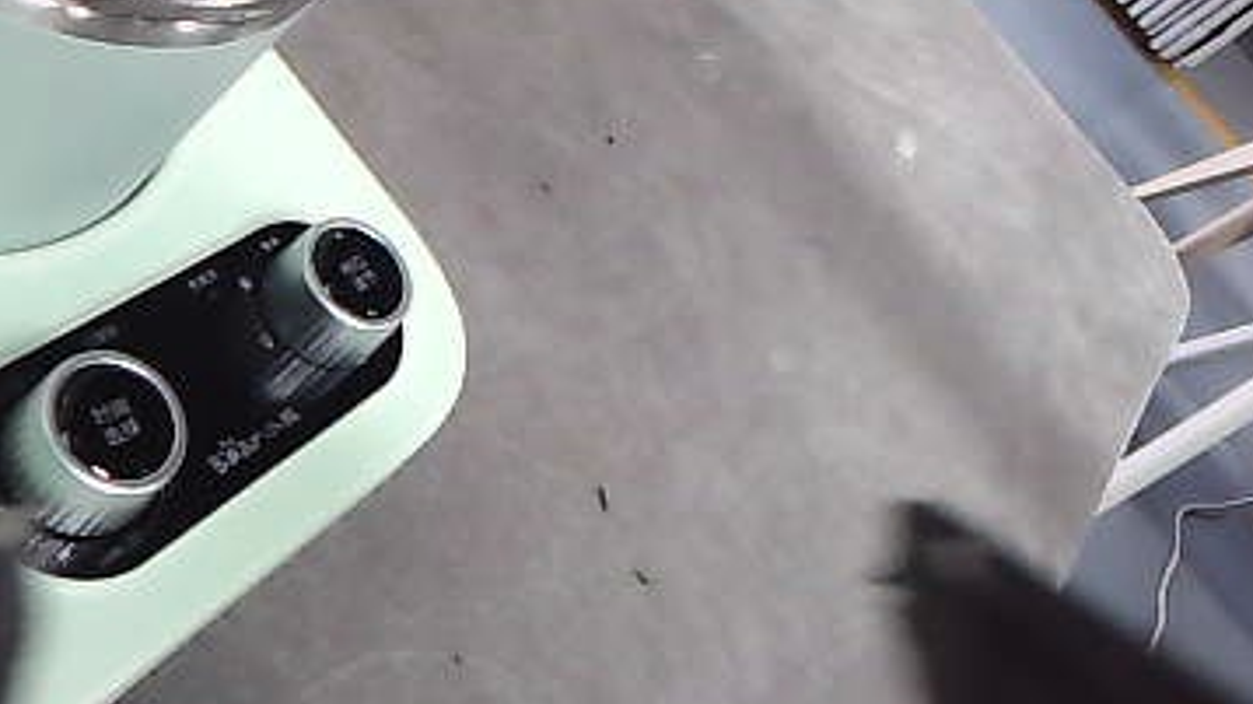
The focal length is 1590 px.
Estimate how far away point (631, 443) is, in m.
0.527
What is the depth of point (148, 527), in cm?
33.0
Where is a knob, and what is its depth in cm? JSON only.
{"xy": [96, 439], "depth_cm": 31.7}
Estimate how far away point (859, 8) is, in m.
0.815
